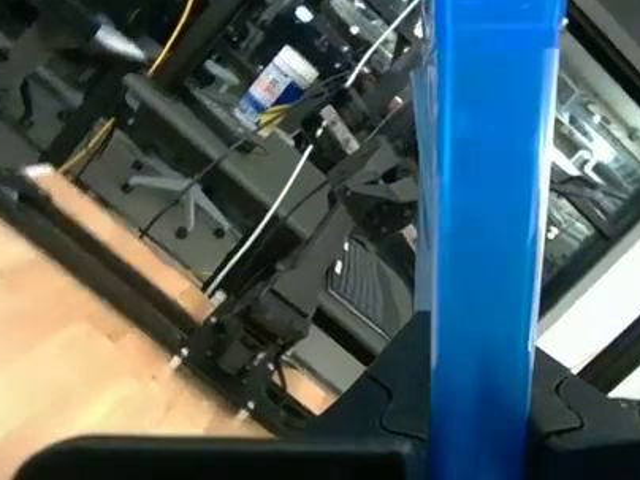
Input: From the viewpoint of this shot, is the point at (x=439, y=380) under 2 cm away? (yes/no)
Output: no
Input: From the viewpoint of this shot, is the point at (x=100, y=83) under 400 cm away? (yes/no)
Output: yes
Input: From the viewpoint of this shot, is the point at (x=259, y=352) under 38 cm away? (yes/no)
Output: no
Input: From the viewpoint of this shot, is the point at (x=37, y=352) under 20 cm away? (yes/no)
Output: no
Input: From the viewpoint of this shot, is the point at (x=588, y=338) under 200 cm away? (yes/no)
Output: no
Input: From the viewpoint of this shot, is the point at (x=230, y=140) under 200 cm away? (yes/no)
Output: yes
